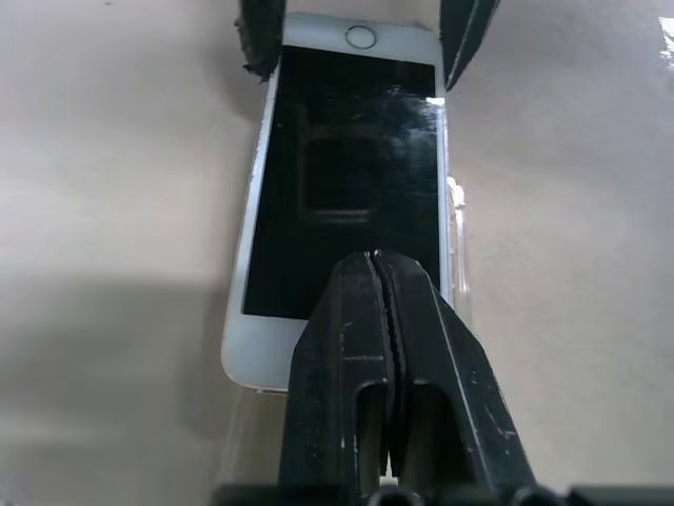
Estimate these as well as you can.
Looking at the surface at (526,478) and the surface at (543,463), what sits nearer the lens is the surface at (526,478).
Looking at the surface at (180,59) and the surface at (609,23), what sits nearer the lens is the surface at (180,59).
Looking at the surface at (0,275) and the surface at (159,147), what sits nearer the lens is the surface at (0,275).
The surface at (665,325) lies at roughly 4.2 inches from the camera.
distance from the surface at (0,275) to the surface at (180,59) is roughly 3.4 inches
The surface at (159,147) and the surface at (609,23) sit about 6.9 inches from each other.
